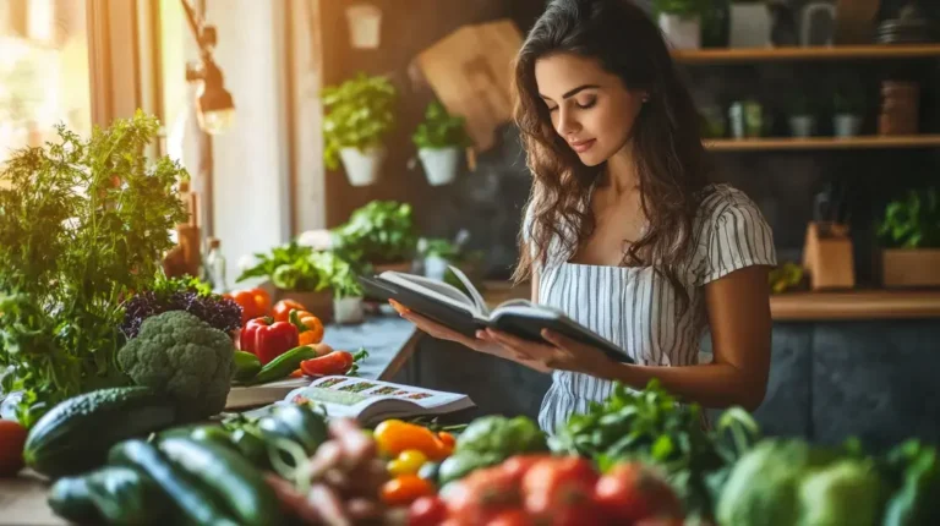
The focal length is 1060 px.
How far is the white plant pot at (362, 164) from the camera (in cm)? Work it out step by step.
Edges: (339, 153), (385, 153)
Physical size ≈ 20.2 cm
Apparent size = 385 − 339 = 46 px
Depth = focal length × physical size / apparent size = 1060 × 20.2 / 46 = 465.5 cm
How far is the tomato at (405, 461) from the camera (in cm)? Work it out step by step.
Edges: (387, 465), (428, 459)
Physical size ≈ 6.0 cm
Apparent size = √((428 − 387)² + (465 − 459)²) = 41 px
Depth = focal length × physical size / apparent size = 1060 × 6.0 / 41 = 155.1 cm
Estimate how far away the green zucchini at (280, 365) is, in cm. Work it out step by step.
Edges: (254, 384), (311, 346)
Physical size ≈ 16.6 cm
Apparent size = √((311 − 254)² + (384 − 346)²) = 69 px
Depth = focal length × physical size / apparent size = 1060 × 16.6 / 69 = 255.0 cm
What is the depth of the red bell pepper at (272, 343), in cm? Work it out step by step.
Edges: (239, 340), (298, 340)
Physical size ≈ 15.4 cm
Apparent size = 298 − 239 = 59 px
Depth = focal length × physical size / apparent size = 1060 × 15.4 / 59 = 276.7 cm
